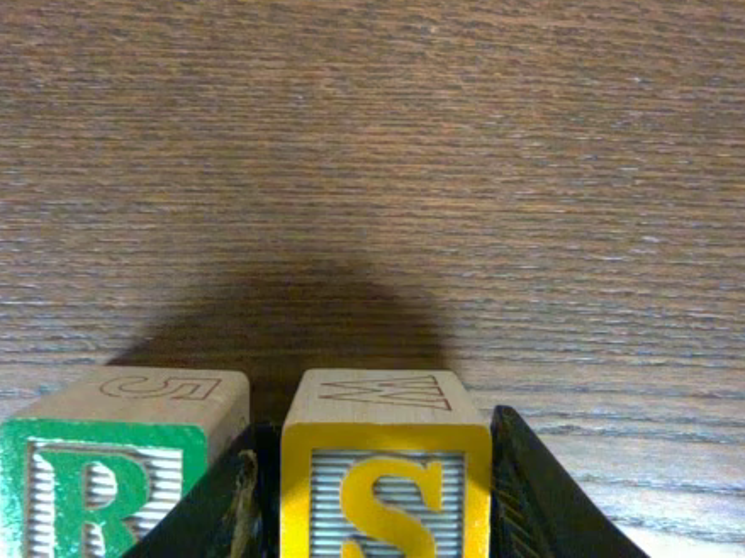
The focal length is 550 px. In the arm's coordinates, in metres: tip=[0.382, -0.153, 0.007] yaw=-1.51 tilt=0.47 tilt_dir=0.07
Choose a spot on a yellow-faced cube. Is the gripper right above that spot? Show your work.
Yellow-faced cube: pixel (387, 433)
Going straight down, the gripper lands at: (361, 448)
Gap right in the image ≈ 0.003 m
Gap up in the image ≈ 0.008 m
Image right, in the arm's axes = (cos(yaw), sin(yaw)) = (cos(-1.51), sin(-1.51)) = (0.061, -0.998)
Image up, in the arm's axes = (-sin(yaw), cos(yaw)) = (0.998, 0.061)
Move = gap right × image right + gap up × image up = 0.003 × (0.061, -0.998) + 0.008 × (0.998, 0.061) = (0.008, -0.003) m
Goal = tip + move = (0.382, -0.153) + (0.008, -0.003) = (0.390, -0.156) m
Length of the move = √(0.008² + (-0.003)²) = 0.009 m
Lined up (within 0.02 m)? 0.009 < 0.02, so yes
